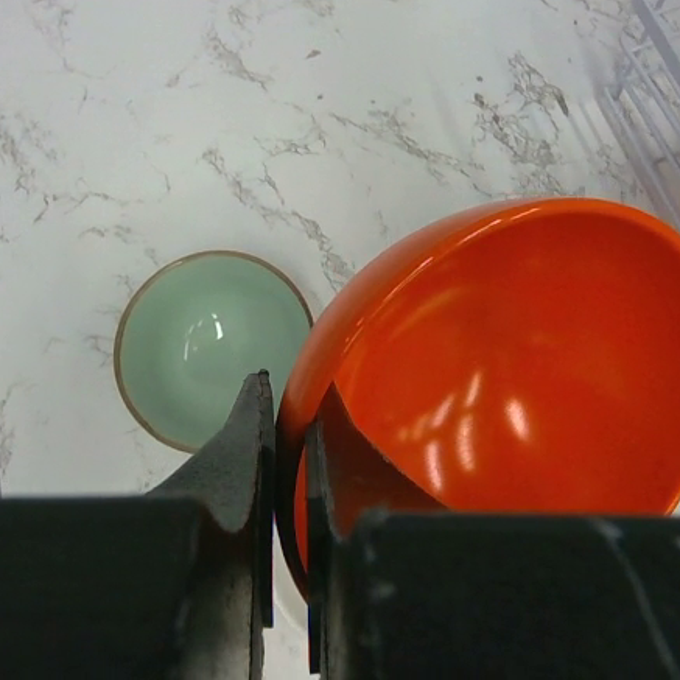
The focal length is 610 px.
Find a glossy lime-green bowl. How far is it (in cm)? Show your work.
Pixel: (215, 318)
Edge pixels: (122, 394), (295, 287)
Apparent size = sqrt((295 - 122)**2 + (394 - 287)**2) = 203 px
Actual size ~ 11.9 cm
Distance from the camera = focal length * actual size / apparent size = 610 * 11.9 / 203 = 35.8 cm
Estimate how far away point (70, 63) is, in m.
0.49
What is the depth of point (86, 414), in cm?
41.9
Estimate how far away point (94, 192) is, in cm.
45.8
